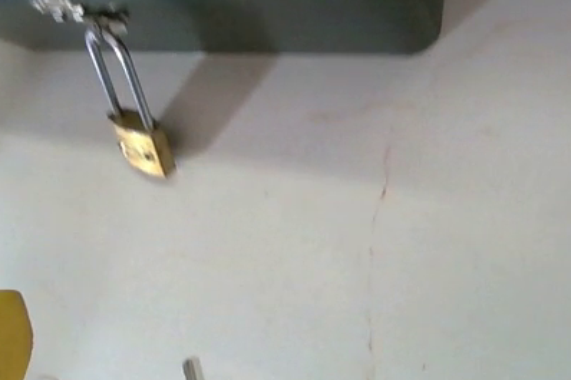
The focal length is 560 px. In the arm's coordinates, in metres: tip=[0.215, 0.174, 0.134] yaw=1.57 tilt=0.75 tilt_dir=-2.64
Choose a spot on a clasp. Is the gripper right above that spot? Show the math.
Clasp: at (59, 5)
Spot straight below the gripper: (444, 269)
Gap right in the image ≈ -0.118 m
Gap up in the image ≈ 0.092 m
Image right, in the arm's axes = (cos(yaw), sin(yaw)) = (cos(1.57), sin(1.57)) = (0.001, 1.000)
Image up, in the arm's axes = (-sin(yaw), cos(yaw)) = (-1.000, 0.001)
Move = gap right × image right + gap up × image up = -0.118 × (0.001, 1.000) + 0.092 × (-1.000, 0.001) = (-0.092, -0.118) m
Target = tip + move = (0.215, 0.174) + (-0.092, -0.118) = (0.123, 0.056) m
Length of the move = √((-0.092)² + (-0.118)²) = 0.150 m
Lined up (within 0.02 m)? 0.150 ≥ 0.02, so no
